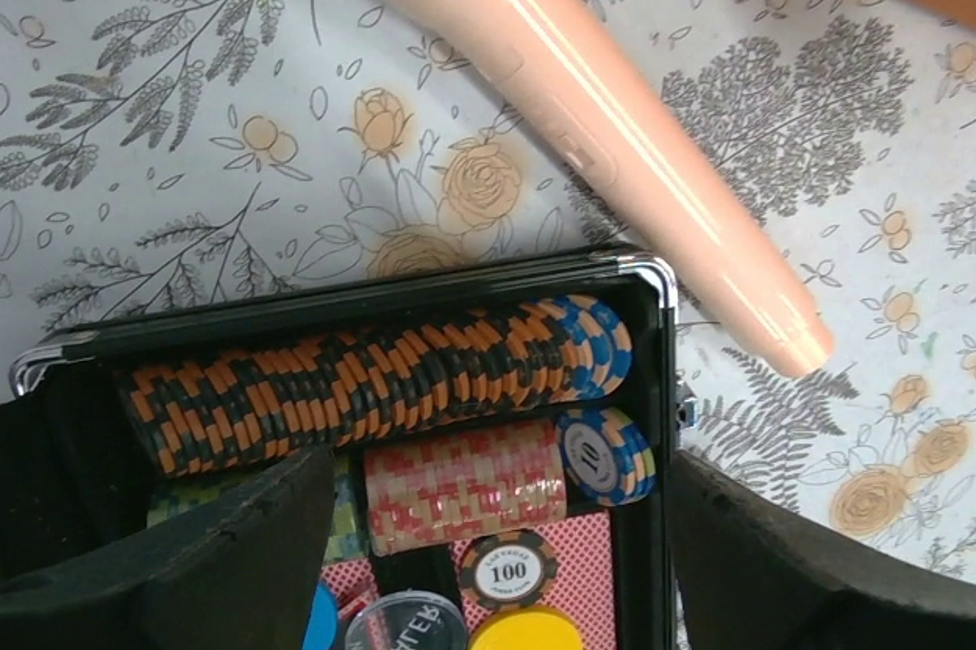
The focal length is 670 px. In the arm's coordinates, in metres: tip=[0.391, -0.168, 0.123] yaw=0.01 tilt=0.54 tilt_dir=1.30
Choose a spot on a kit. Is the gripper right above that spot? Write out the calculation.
Kit: at (475, 378)
Spot straight below the gripper: (460, 356)
Offset right in the image ≈ 0.005 m
Offset up in the image ≈ -0.007 m
Image right, in the arm's axes = (cos(yaw), sin(yaw)) = (cos(0.01), sin(0.01)) = (1.000, 0.010)
Image up, in the arm's axes = (-sin(yaw), cos(yaw)) = (-0.010, 1.000)
Move = offset right × image right + offset up × image up = 0.005 × (1.000, 0.010) + (-0.007) × (-0.010, 1.000) = (0.005, -0.007) m
Target = tip + move = (0.391, -0.168) + (0.005, -0.007) = (0.396, -0.175) m
Distance to move = √(0.005² + (-0.007)²) = 0.009 m
Lined up (within 0.02 m)? 0.009 < 0.02, so yes
